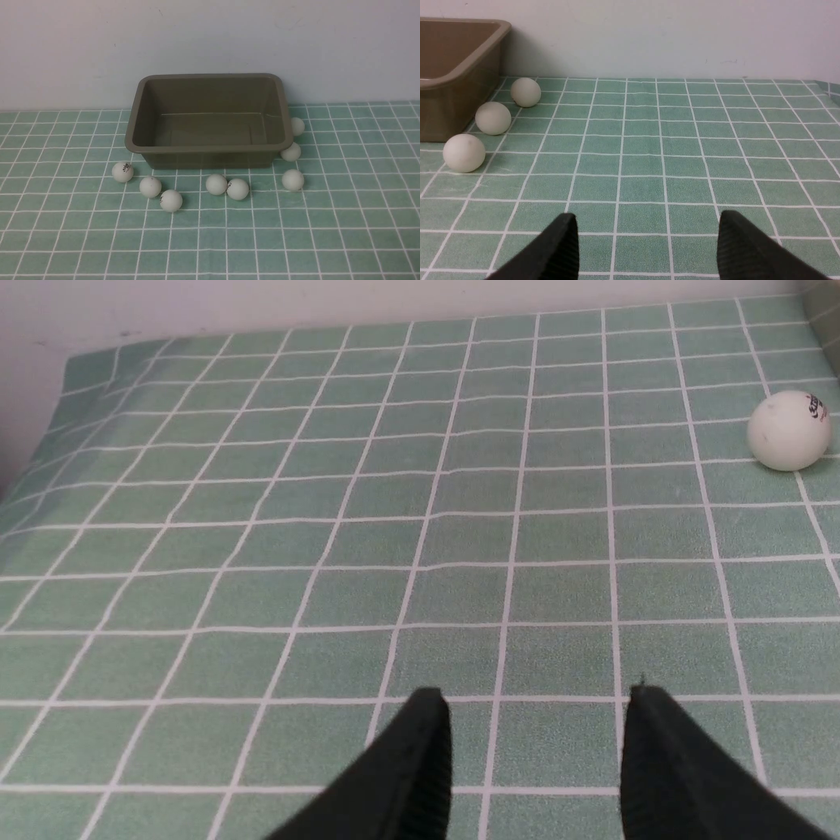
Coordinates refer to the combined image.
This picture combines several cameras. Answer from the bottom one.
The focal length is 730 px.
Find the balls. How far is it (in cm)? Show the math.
Position in the image: (789, 430)
Endpoints: (789, 390), (789, 472)
Span in pixels = 472 - 390 = 82 px
Physical span ~ 4.0 cm
Depth = focal length * physical span / span in pixels = 730 * 4.0 / 82 = 35.6 cm
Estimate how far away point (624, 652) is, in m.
0.307
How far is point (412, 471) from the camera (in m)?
0.416
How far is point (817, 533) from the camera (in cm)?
35.0
